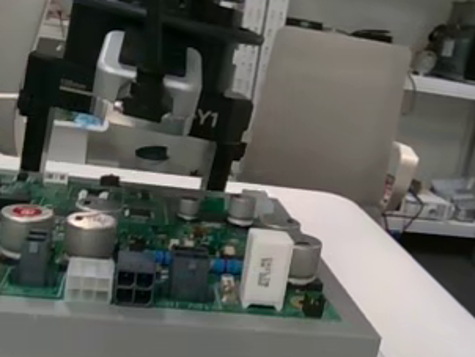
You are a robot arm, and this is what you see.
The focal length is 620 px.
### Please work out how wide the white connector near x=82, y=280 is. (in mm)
14 mm.

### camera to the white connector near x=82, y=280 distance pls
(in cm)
19 cm.

